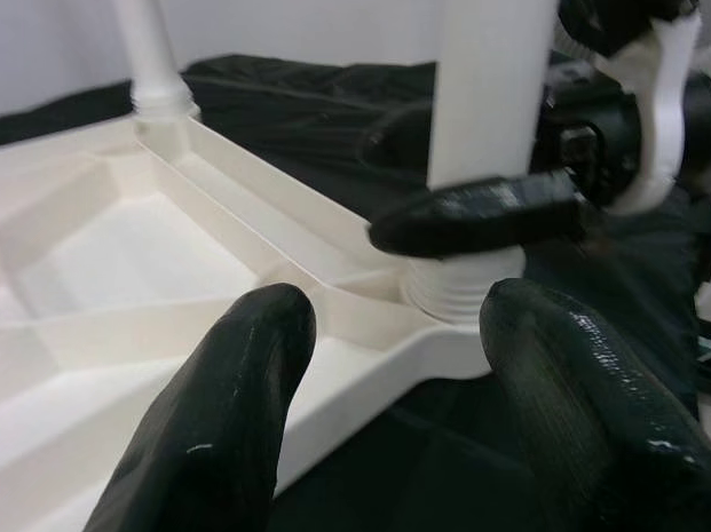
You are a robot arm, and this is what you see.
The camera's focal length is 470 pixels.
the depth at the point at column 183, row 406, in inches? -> Approximately 2.4 in.
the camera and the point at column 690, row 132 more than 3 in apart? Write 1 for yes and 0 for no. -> 1
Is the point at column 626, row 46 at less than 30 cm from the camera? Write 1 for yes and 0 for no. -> 1
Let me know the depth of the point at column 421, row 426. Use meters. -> That's 0.193 m.
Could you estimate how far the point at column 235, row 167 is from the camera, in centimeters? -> Around 35.7 cm.
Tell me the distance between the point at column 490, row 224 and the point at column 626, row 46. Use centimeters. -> About 8.1 cm apart.
